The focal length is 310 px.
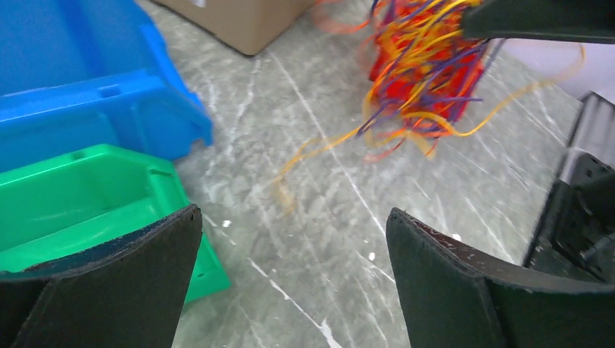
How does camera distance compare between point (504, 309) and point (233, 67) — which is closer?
point (504, 309)

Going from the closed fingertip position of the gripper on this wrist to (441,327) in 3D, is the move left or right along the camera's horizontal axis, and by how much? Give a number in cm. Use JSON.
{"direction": "right", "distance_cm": 4.4}

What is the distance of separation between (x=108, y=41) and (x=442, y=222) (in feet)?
1.293

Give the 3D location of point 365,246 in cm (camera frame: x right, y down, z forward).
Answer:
(5.8, 7.0, 30.9)

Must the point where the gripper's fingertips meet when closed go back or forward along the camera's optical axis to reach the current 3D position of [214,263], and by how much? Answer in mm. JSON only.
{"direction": "forward", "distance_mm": 84}

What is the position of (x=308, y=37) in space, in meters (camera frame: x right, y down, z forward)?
(0.003, -0.202, 0.455)

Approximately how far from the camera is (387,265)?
30.4 cm

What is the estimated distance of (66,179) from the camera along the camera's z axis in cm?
20.9

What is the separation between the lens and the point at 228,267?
0.880 ft

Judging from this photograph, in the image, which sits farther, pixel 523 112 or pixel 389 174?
pixel 523 112

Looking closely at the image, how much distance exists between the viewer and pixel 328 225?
311mm

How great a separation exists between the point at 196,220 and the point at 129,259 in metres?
0.055

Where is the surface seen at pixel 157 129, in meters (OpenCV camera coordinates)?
(-0.118, -0.037, 0.245)

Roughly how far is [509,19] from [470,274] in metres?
0.162

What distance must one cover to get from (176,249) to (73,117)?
0.442 ft

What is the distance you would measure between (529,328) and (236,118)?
13.00 inches

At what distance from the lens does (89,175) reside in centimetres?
21.7

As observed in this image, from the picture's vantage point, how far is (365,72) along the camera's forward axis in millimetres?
443

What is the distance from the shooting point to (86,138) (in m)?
0.209

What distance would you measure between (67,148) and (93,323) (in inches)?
7.09

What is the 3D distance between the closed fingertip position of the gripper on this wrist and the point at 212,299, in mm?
150

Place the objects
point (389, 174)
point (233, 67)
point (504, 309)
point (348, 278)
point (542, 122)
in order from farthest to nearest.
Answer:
1. point (542, 122)
2. point (233, 67)
3. point (389, 174)
4. point (348, 278)
5. point (504, 309)

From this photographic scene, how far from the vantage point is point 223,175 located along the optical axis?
0.311 metres

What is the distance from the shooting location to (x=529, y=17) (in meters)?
0.168

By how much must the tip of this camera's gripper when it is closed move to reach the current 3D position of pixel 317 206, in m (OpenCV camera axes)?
(0.017, 0.013, 0.169)

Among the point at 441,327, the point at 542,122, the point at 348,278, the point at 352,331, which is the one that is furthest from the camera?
the point at 542,122

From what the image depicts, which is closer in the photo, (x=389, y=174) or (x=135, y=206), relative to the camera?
(x=135, y=206)
